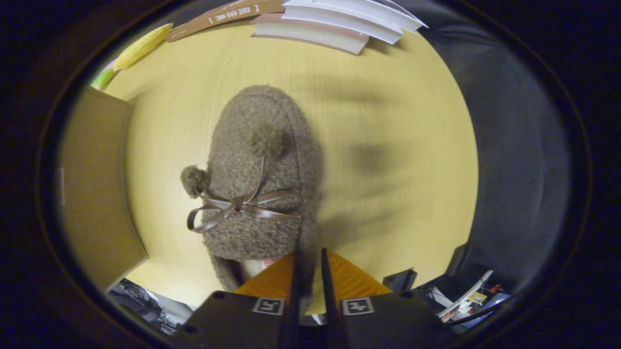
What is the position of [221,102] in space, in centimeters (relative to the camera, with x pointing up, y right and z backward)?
(9.6, -10.2, -16.4)

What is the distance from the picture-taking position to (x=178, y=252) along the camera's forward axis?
150 mm

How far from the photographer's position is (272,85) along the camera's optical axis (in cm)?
17.3

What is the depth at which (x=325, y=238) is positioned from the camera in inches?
6.93

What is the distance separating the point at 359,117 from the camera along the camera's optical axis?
185 millimetres

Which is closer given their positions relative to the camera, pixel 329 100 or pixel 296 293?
pixel 296 293

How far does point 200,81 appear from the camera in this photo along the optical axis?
0.523ft

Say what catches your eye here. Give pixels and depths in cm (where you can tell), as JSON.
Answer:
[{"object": "brown cardboard strip", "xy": [224, 14]}, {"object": "cardboard storage box", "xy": [95, 191]}, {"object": "fuzzy brown slipper shoe", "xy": [261, 175]}, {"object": "yellow table", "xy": [389, 148], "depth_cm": 18.9}]

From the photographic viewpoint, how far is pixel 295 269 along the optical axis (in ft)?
0.342

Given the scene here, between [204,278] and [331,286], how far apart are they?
0.185m

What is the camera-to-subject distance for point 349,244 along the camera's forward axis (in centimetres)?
18.0

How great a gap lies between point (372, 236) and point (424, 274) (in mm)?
161

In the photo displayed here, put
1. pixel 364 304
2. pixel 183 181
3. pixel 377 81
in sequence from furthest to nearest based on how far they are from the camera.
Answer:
pixel 377 81
pixel 183 181
pixel 364 304

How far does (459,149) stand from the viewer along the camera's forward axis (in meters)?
0.210

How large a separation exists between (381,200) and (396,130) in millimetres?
100

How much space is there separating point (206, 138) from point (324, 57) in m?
0.189

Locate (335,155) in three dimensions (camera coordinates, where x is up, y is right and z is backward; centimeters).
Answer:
(2.3, 2.6, -18.0)

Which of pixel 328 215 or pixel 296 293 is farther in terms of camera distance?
pixel 328 215
